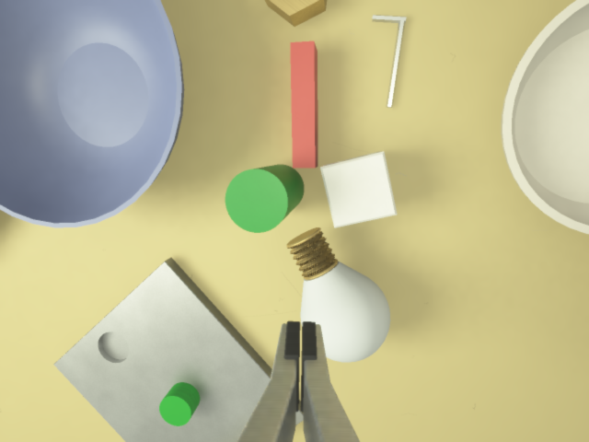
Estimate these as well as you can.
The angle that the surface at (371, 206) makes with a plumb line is 90 deg.
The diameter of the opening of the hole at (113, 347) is 0.028 m.
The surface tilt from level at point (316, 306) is 40 deg.
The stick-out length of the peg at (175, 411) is 0.017 m.
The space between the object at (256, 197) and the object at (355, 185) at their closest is 0.017 m.
